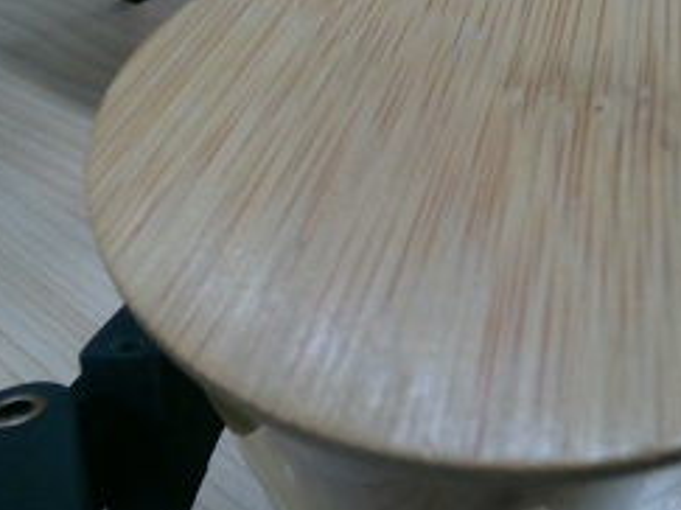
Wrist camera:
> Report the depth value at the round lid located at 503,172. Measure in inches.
2.3 inches
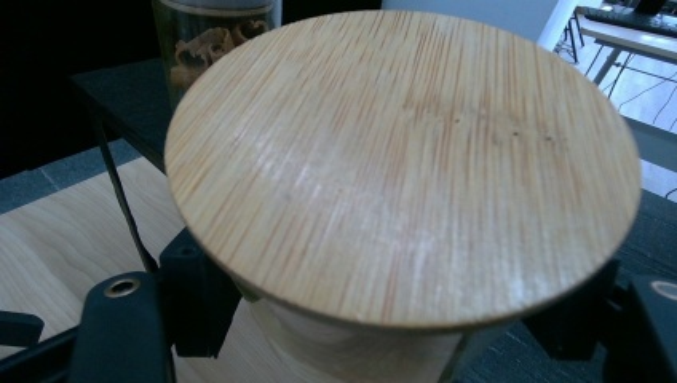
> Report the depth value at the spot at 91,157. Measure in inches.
48.0 inches
